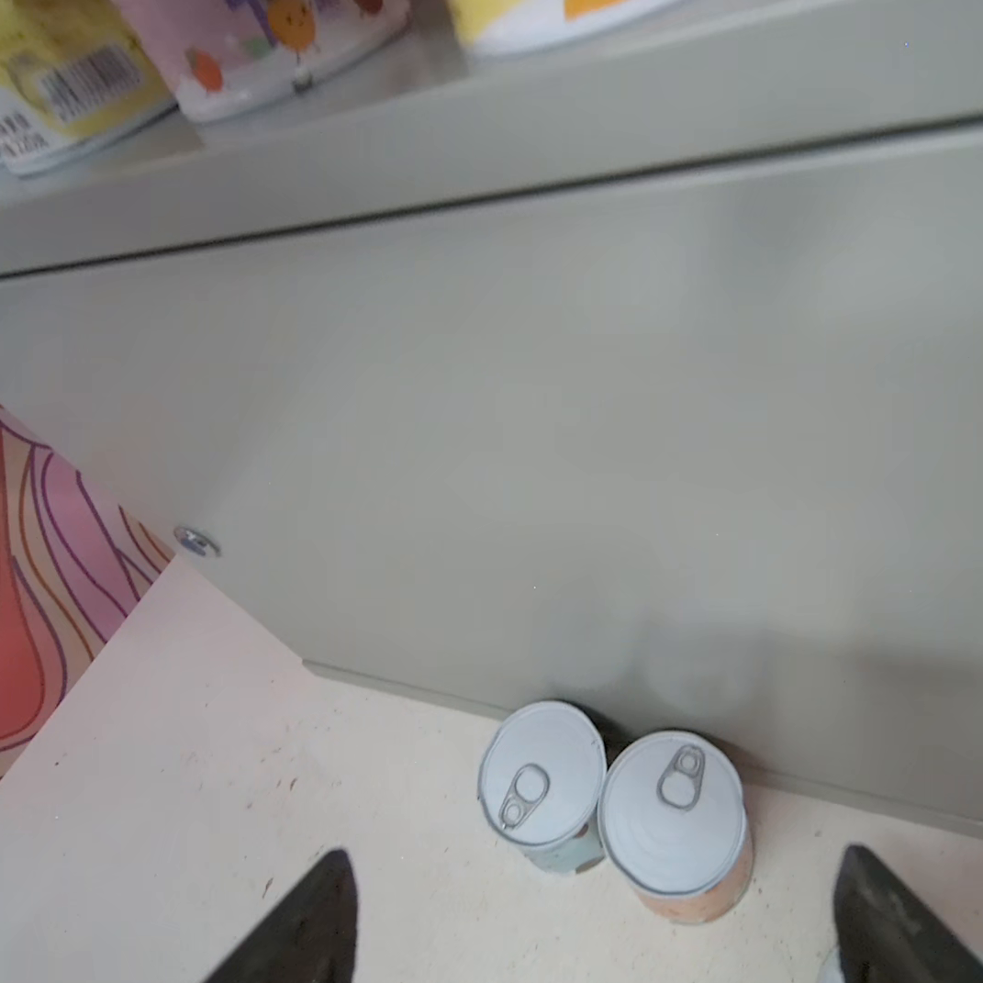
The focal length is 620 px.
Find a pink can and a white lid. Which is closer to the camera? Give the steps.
Pink can: pixel (238, 40), depth ≈ 15.8 cm
White lid: pixel (672, 794), depth ≈ 31.4 cm
Depths: 15.8 < 31.4
Answer: pink can
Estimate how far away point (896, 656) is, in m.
0.223
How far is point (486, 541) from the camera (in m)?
0.256
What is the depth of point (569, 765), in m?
0.339
